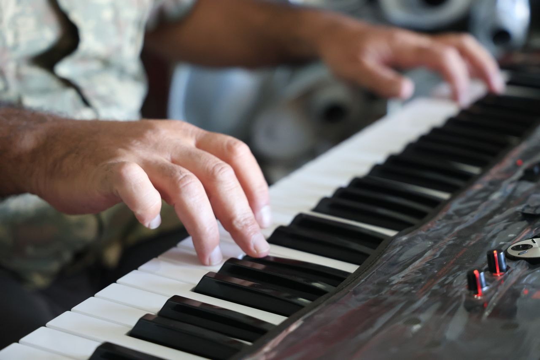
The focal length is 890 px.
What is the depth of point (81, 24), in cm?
95.0
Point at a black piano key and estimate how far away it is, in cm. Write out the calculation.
Position in the image: (215, 319)
Opposite edges: (163, 306), (269, 331)
Size in the image = √((269 − 163)² + (331 − 306)²) = 109 px
True size ≈ 7.6 cm
Distance = focal length × true size / size in the image = 890 × 7.6 / 109 = 62.1 cm
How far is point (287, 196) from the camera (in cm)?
81.7
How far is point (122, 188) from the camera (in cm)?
66.0
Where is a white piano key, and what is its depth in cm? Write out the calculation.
Position in the image: (177, 290)
Opposite edges: (117, 285), (284, 317)
Size in the image = √((284 − 117)² + (317 − 285)²) = 170 px
True size ≈ 12.6 cm
Distance = focal length × true size / size in the image = 890 × 12.6 / 170 = 66.0 cm
